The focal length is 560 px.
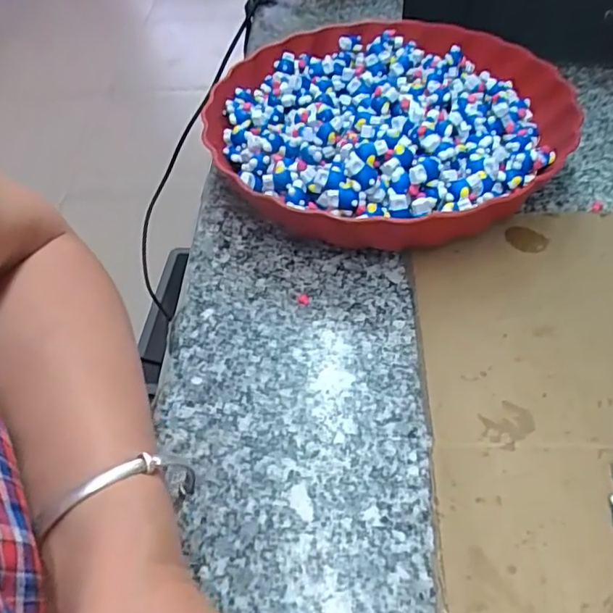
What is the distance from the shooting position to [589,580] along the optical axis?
0.748 ft

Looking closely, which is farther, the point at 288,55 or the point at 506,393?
the point at 288,55

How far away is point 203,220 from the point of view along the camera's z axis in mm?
387

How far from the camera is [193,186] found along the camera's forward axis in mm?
1434

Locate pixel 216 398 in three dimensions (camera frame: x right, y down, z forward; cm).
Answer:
(-4.8, 4.9, 29.7)

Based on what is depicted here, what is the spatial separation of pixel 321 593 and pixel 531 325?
178 millimetres

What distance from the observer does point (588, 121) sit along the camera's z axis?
17.38 inches

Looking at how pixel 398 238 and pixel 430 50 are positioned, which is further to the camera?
pixel 430 50

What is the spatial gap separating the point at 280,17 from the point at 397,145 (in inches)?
16.97

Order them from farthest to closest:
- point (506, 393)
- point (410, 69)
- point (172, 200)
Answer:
point (172, 200), point (410, 69), point (506, 393)

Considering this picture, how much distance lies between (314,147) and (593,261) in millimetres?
187

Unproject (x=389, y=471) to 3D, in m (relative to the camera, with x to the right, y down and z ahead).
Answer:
(0.039, 0.078, 0.266)

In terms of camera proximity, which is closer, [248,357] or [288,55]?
[248,357]

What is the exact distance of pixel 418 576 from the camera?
9.29 inches

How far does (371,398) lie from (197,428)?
0.298 feet

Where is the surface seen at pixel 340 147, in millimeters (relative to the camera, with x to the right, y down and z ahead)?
(22, -102, 359)

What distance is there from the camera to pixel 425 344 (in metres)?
0.314

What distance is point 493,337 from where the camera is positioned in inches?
12.03

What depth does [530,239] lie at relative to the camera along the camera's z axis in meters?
0.356

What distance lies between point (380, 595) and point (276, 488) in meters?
0.064

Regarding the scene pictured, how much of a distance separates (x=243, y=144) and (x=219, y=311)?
0.403 feet

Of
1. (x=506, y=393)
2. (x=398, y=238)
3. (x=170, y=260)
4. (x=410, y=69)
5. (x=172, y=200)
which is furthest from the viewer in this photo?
(x=172, y=200)

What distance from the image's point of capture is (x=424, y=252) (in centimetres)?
35.3
